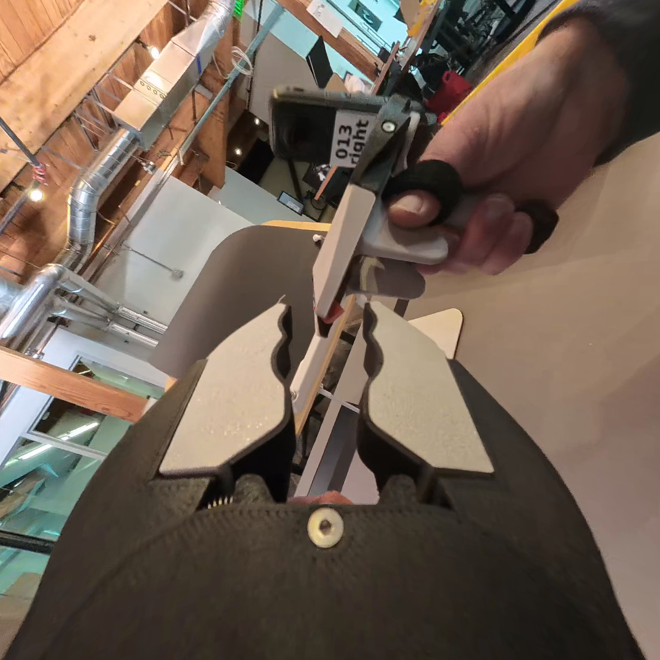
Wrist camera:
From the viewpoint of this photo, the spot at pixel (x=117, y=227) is 385.0 centimetres away.
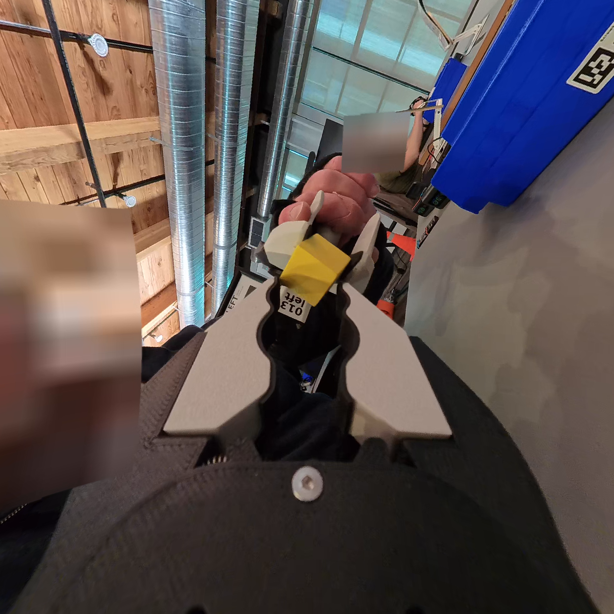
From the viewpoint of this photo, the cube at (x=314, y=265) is 13.3 centimetres away.
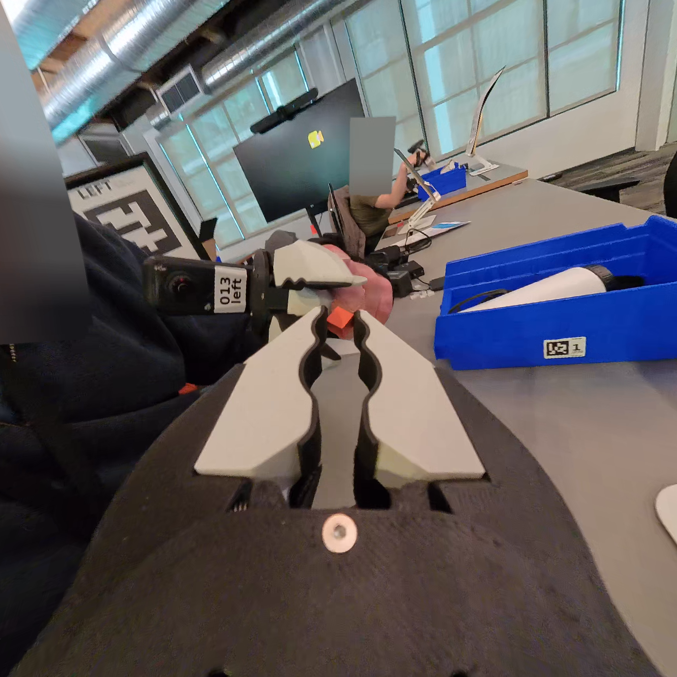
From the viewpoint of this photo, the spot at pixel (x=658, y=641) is 16.7 centimetres away.
